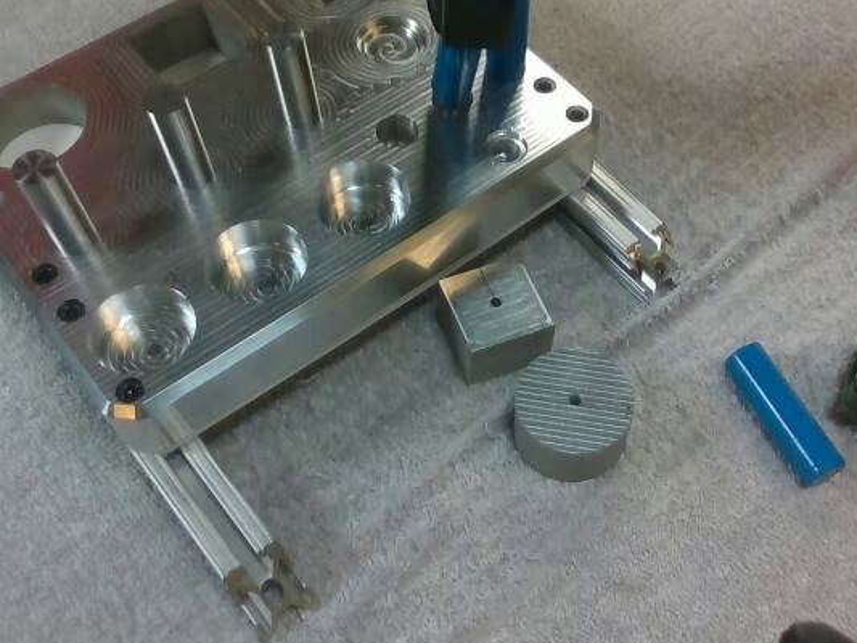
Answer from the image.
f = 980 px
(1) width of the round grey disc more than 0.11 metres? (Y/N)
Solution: N
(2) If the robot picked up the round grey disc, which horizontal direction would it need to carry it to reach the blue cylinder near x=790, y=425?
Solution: right
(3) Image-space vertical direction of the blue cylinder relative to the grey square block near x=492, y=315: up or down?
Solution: down
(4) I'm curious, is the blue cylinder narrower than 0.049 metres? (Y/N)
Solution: Y
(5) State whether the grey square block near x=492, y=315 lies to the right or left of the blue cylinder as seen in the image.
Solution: left
